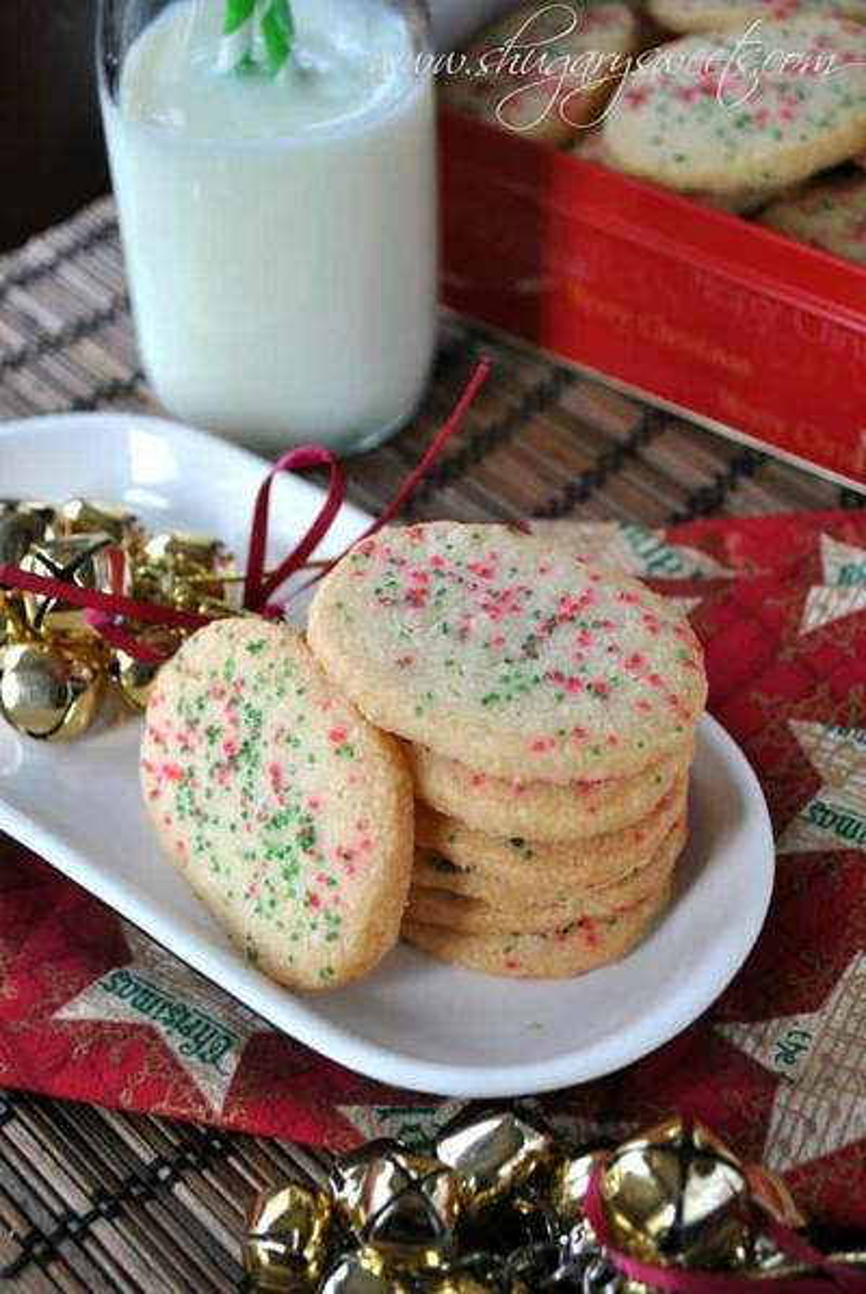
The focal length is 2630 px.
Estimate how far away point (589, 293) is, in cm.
58.8
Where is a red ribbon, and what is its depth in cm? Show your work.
Location: (310, 537)
Edge pixels: (247, 609), (325, 451)
Span in pixels = √((325 - 247)² + (609 - 451)²) = 176 px
Actual span ≈ 3.4 cm
Depth = focal length · actual span / span in pixels = 2630 · 3.4 / 176 = 50.8 cm
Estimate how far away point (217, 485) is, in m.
0.540
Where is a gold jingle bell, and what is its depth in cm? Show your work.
Location: (678, 1199)
Edge pixels: (620, 1147), (748, 1260)
Span in pixels = √((748 - 620)² + (1260 - 1147)²) = 171 px
Actual span ≈ 2.5 cm
Depth = focal length · actual span / span in pixels = 2630 · 2.5 / 171 = 38.5 cm
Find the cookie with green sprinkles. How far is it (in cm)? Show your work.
Location: (509, 652)
Edge pixels: (315, 600), (700, 708)
Span in pixels = √((700 - 315)² + (708 - 600)²) = 400 px
Actual span ≈ 6.6 cm
Depth = focal length · actual span / span in pixels = 2630 · 6.6 / 400 = 43.4 cm
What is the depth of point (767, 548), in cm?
53.8
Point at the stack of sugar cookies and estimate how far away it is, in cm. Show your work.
Location: (522, 738)
Edge pixels: (440, 522), (605, 964)
Span in pixels = √((605 - 440)² + (964 - 522)²) = 472 px
Actual span ≈ 7.7 cm
Depth = focal length · actual span / span in pixels = 2630 · 7.7 / 472 = 42.9 cm
